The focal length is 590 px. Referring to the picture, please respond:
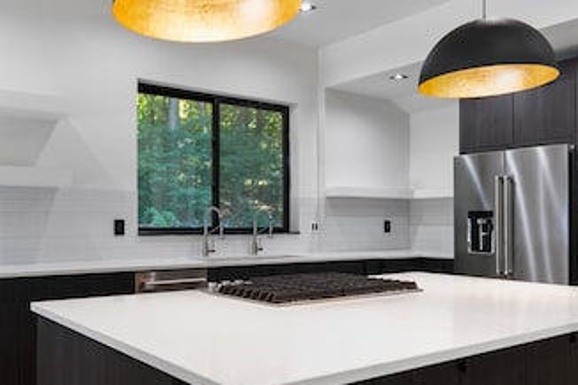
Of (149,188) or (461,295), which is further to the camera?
(149,188)

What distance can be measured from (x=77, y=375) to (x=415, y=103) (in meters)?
5.08

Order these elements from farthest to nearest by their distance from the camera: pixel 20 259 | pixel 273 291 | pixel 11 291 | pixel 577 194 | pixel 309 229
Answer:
pixel 309 229, pixel 577 194, pixel 20 259, pixel 11 291, pixel 273 291

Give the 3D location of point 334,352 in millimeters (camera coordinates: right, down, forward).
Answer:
(97, 367, 1376)

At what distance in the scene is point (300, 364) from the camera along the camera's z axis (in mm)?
1241

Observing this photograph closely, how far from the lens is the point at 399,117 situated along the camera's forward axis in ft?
20.5

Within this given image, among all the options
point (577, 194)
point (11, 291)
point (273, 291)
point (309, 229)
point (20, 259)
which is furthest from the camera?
point (309, 229)

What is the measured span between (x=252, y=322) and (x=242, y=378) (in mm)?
644

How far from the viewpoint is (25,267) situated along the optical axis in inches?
132

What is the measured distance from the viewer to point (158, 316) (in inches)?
69.2

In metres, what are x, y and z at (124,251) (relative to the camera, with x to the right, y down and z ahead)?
(-1.20, 0.43, 4.12)

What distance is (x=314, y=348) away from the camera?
4.61 feet

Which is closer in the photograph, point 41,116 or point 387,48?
point 41,116

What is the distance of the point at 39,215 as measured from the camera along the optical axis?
12.1ft

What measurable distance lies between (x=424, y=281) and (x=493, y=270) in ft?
6.24

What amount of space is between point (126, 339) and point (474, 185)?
392 cm

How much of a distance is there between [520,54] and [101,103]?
108 inches

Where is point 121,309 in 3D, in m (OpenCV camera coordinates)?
(-0.55, 0.39, 1.85)

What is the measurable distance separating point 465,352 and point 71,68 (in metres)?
3.32

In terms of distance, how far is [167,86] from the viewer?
4.51 metres

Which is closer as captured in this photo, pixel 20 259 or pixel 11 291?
pixel 11 291

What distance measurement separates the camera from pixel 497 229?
183 inches

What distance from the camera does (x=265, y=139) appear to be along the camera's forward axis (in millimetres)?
5274
